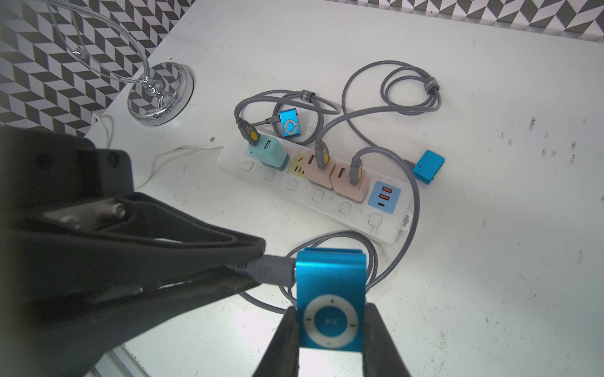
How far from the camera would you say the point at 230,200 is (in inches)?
13.88

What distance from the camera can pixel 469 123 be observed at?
32.4 centimetres

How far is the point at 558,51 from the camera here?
1.109 feet

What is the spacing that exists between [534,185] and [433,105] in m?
0.171

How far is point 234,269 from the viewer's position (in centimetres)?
9.7

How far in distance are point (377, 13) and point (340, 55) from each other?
122 mm

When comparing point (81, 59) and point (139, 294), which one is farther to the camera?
point (81, 59)

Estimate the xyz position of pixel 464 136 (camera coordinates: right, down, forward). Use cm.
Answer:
(22.4, -8.5, 31.9)

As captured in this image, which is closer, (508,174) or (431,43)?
(508,174)

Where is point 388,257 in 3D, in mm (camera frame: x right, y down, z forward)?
(97, 77, 281)

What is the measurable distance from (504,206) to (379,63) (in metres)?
0.299

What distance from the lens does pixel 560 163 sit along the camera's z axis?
0.928 ft

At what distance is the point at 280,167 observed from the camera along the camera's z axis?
314 millimetres

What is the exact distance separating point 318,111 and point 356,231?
215mm

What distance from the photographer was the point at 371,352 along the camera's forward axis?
0.218ft

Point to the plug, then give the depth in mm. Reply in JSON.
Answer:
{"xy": [275, 269], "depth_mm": 93}

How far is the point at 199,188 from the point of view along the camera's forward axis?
0.373 meters

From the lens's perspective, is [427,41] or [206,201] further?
[427,41]
